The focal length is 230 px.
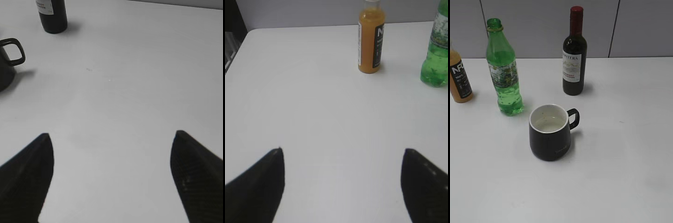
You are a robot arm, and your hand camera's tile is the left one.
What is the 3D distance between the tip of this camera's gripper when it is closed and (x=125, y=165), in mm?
218

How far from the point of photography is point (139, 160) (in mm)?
336

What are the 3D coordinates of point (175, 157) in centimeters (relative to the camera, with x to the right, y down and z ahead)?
(3.2, 2.3, 11.5)

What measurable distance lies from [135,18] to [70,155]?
0.39 m

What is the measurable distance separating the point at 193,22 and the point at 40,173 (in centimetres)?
56.5

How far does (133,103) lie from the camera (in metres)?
0.40

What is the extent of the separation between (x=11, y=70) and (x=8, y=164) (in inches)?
14.89

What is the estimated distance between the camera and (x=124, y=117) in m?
0.38

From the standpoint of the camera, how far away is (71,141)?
356mm

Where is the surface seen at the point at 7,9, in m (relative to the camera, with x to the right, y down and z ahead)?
(-0.269, -0.266, 0.593)

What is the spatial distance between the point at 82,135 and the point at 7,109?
14.2 centimetres

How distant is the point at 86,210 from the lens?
29.8cm

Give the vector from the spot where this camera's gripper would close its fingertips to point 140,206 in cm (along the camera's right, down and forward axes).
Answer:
(3.6, 10.1, 17.7)

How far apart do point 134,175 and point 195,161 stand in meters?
0.24

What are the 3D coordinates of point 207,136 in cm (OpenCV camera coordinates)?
(15.1, 3.9, 36.0)

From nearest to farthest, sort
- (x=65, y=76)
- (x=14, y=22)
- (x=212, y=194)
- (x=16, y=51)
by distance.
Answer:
1. (x=212, y=194)
2. (x=65, y=76)
3. (x=16, y=51)
4. (x=14, y=22)

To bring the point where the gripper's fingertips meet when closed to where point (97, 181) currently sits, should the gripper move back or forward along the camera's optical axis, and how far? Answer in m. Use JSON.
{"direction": "forward", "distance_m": 0.197}

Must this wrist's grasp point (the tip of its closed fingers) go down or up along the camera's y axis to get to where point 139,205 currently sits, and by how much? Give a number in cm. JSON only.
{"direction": "down", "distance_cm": 10.0}

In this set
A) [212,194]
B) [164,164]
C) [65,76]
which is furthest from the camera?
[65,76]

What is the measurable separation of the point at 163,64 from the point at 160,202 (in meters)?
0.27

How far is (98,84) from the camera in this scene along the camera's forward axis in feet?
1.41

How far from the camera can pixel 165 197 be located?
0.30 metres

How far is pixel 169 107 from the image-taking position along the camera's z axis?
0.40 metres

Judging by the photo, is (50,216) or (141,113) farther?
(141,113)

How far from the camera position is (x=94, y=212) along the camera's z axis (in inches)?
11.65

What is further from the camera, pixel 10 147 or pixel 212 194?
pixel 10 147

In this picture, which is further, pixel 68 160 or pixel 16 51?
pixel 16 51
